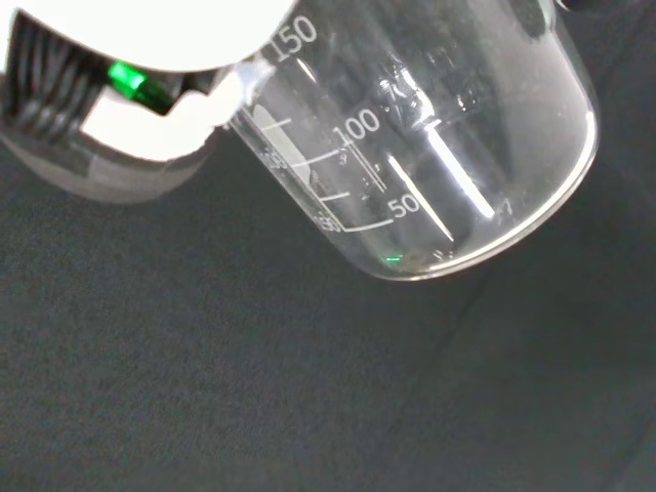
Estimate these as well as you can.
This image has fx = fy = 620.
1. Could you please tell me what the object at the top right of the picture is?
It is a clear beaker with white measurement markings.
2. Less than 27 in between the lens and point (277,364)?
Yes.
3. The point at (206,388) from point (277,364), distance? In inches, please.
The distance is about 1.4 in.
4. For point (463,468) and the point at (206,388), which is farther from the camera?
Farther: point (463,468)
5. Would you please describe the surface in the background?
It is a plain, dark grey or black surface.
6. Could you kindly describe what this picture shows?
A tilted, transparent beaker with white volume markings is seen beside a white and black device with a green part, against a dark surface.
